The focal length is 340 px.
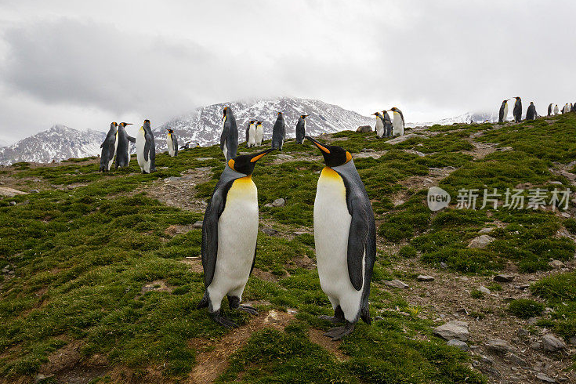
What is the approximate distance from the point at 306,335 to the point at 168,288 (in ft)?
9.22

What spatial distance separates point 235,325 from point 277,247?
385cm

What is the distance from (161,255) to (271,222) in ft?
13.1

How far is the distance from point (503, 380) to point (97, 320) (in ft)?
19.4

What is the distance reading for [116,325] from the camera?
492cm

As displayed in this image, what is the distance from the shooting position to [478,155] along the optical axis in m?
18.2

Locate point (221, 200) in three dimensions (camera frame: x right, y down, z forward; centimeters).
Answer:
(-87, 11, 445)

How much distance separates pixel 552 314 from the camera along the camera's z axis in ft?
19.6

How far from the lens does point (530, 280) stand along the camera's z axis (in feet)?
24.0

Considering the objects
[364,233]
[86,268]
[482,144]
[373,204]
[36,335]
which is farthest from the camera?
[482,144]

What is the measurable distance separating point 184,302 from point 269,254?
116 inches

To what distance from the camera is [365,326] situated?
474cm

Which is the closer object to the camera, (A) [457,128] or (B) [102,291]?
(B) [102,291]

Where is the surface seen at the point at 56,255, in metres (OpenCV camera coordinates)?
(-5.84, 1.60, 8.54)

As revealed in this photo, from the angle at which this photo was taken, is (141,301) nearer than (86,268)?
Yes

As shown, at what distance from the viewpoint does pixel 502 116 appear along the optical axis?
35.7 m

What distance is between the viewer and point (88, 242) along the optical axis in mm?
9070

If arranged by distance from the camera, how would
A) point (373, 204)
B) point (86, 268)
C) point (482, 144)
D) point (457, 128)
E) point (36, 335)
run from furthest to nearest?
point (457, 128) → point (482, 144) → point (373, 204) → point (86, 268) → point (36, 335)

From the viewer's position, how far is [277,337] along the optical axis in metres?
4.31

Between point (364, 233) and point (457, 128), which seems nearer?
point (364, 233)

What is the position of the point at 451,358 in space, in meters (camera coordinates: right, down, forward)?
(2.32, 2.37, 4.78)

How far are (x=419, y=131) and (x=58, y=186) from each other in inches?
1118

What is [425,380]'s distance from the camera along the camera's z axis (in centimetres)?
410
